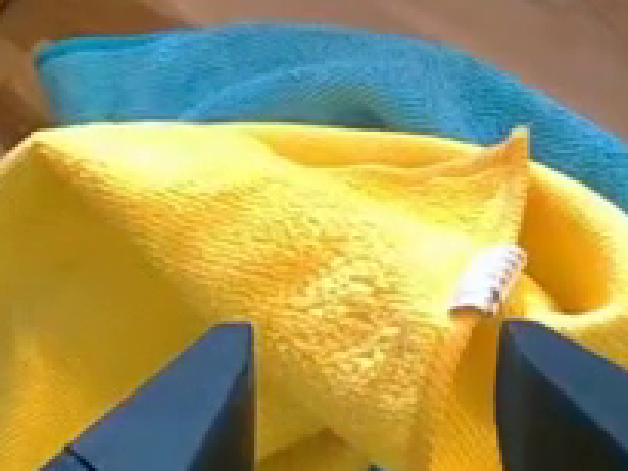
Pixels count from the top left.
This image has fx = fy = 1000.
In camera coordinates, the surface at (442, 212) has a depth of 0.254 metres.
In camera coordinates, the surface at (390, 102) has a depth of 0.294 metres.
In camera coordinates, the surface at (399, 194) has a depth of 0.266 metres.
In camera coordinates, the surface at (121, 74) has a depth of 0.344 metres.
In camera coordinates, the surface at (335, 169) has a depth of 0.277 metres.
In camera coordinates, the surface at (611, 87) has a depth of 0.302 metres.
